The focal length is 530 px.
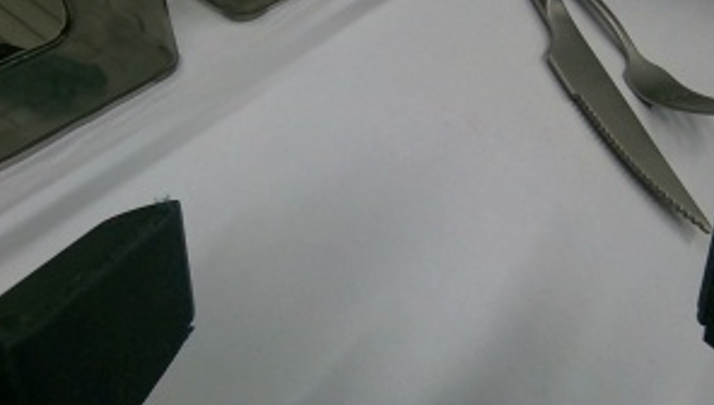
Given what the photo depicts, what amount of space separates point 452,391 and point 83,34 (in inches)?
5.99

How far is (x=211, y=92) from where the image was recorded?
7.80 inches

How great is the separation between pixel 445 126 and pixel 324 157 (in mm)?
47

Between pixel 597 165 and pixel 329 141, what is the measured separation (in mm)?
99

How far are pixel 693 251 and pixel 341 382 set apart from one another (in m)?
0.123

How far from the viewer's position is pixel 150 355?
0.255 feet

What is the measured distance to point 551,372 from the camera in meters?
0.143

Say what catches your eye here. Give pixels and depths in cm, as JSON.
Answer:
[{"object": "knife", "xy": [597, 100], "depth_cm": 20.2}]

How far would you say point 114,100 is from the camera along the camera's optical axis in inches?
7.48

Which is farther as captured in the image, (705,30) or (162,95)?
(705,30)

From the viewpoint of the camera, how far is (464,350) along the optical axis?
0.477ft

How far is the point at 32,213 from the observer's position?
0.541ft

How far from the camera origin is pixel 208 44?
0.700ft

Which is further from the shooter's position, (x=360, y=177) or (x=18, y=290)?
(x=360, y=177)

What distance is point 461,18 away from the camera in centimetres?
23.3

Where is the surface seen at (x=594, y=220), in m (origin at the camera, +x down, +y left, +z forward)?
(0.006, -0.081, 0.173)

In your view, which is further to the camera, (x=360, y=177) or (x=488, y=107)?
(x=488, y=107)

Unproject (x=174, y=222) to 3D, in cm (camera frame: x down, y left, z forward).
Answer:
(0.3, 2.8, 8.3)
